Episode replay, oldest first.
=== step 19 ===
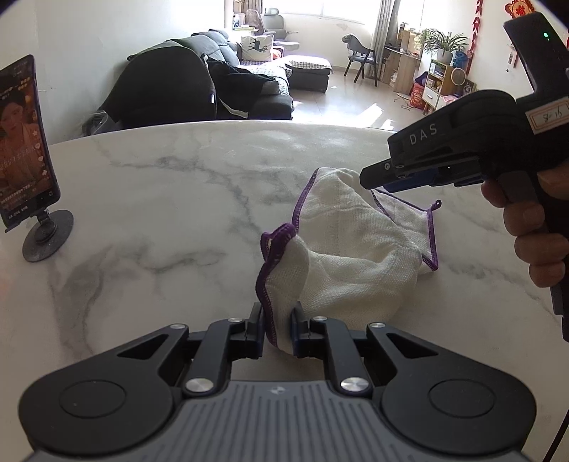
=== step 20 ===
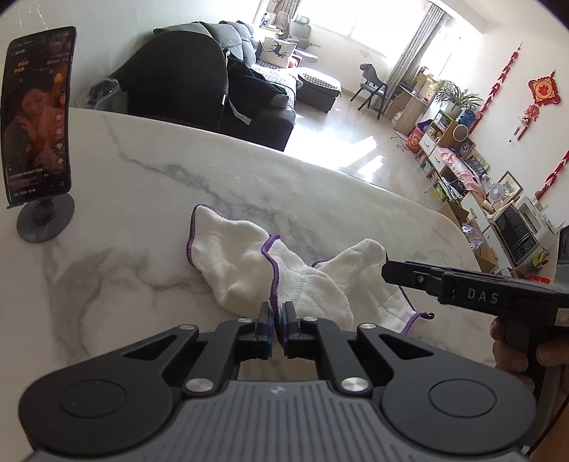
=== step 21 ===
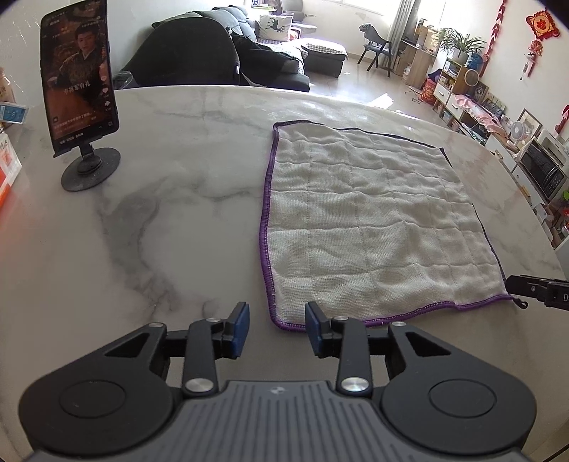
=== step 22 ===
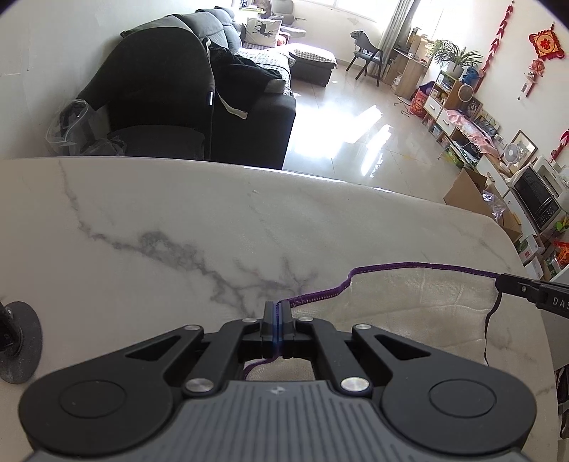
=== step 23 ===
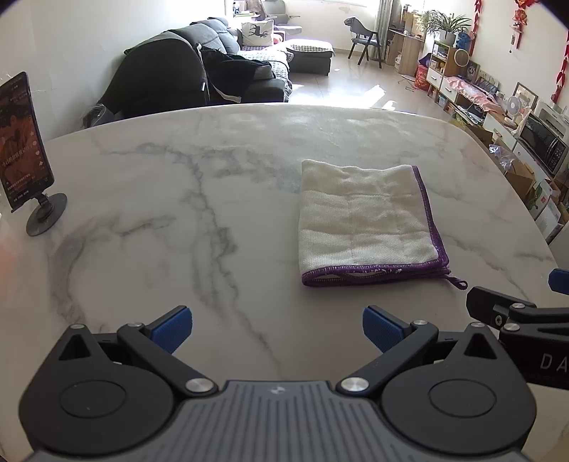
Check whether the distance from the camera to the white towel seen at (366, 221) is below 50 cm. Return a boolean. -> true
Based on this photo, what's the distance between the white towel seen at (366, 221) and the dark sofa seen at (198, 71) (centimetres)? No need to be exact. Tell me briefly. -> 95 cm or so.
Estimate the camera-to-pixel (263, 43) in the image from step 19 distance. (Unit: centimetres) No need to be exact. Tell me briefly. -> 237 cm, roughly.
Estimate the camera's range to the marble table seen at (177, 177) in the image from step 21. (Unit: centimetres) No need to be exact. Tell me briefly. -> Looks like 25 cm.
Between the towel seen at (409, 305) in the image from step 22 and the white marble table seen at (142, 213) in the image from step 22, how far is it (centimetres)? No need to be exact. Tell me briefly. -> Best guess: 30 cm.
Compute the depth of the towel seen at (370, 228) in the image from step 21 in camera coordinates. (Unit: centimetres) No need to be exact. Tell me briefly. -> 23 cm or so.
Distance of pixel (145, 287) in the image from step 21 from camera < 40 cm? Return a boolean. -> true
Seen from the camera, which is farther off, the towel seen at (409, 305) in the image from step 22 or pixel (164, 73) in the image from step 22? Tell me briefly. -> I'd go with pixel (164, 73) in the image from step 22.
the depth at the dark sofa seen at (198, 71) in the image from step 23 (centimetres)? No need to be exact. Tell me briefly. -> It's about 83 cm away.
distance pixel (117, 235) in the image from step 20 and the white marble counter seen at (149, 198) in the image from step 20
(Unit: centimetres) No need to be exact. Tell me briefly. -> My estimate is 7 cm.
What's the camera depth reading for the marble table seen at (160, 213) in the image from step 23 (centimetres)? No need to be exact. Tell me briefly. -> Roughly 26 cm.
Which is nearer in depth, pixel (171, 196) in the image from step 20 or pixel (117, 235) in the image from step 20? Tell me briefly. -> I'd say pixel (117, 235) in the image from step 20.
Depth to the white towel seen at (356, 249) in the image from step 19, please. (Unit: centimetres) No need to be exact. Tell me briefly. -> Its depth is about 20 cm.
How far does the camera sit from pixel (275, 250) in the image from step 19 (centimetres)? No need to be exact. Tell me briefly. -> About 13 cm.
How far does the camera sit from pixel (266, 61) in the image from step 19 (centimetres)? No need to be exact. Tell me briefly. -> Roughly 245 cm.
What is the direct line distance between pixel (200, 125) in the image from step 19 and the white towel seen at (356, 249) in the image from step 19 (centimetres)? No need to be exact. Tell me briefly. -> Best guess: 34 cm.
